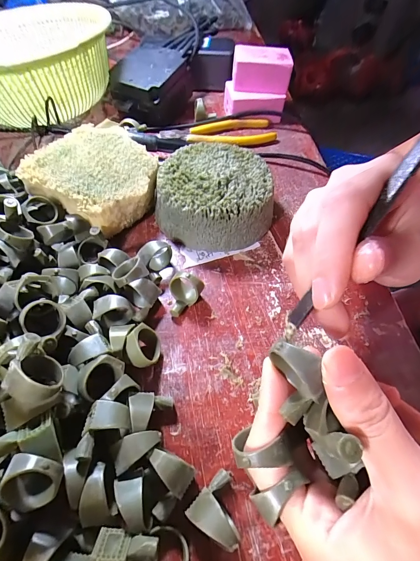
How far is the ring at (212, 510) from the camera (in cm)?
15.5
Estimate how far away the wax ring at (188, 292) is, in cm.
22.7
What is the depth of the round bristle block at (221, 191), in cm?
27.5
